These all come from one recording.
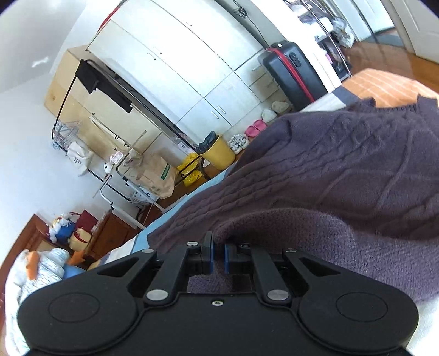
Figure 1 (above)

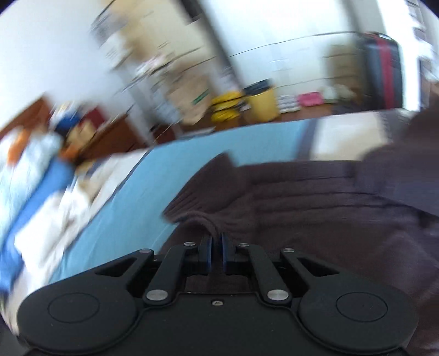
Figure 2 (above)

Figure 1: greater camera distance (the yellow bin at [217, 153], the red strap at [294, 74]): the yellow bin
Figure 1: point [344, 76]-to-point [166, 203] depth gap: 0.8 m
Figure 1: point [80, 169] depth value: 1.7 m
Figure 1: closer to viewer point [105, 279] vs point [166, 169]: point [105, 279]
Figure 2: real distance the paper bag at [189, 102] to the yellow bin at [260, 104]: 0.5 m
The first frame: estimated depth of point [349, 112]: 0.2 m
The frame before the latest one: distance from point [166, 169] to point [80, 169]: 0.9 m
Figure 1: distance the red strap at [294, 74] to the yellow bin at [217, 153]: 0.9 m
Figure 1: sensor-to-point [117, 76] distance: 1.5 m
